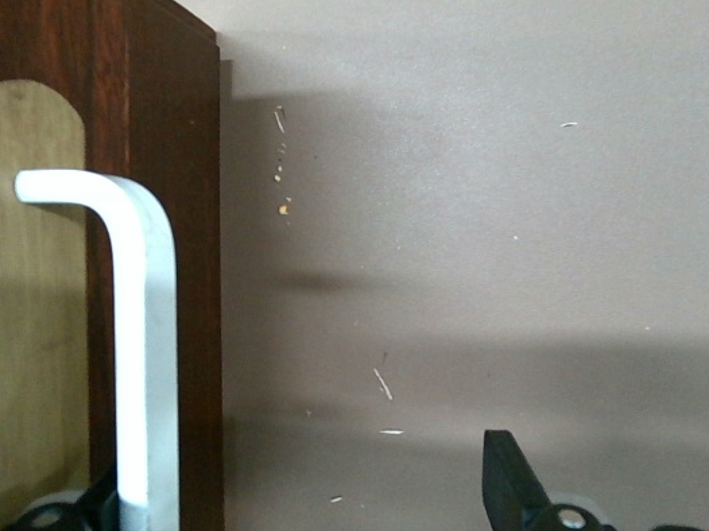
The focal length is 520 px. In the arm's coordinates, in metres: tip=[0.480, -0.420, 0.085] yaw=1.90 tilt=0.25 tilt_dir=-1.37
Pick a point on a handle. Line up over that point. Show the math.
Handle: at (134, 217)
Spot straight below the gripper: (390, 360)
Error right in the image ~ -0.025 m
Error up in the image ~ 0.072 m
Image right, in the arm's axes = (cos(yaw), sin(yaw)) = (cos(1.90), sin(1.90)) = (-0.323, 0.946)
Image up, in the arm's axes = (-sin(yaw), cos(yaw)) = (-0.946, -0.323)
Move = error right * image right + error up * image up = -0.025 * (-0.323, 0.946) + 0.072 * (-0.946, -0.323) = (-0.060, -0.047) m
New position = tip + move = (0.480, -0.420) + (-0.060, -0.047) = (0.420, -0.467) m
Length of the move = sqrt((-0.060)**2 + (-0.047)**2) = 0.076 m
Lined up already (within 0.02 m)? 0.076 >= 0.02, so no
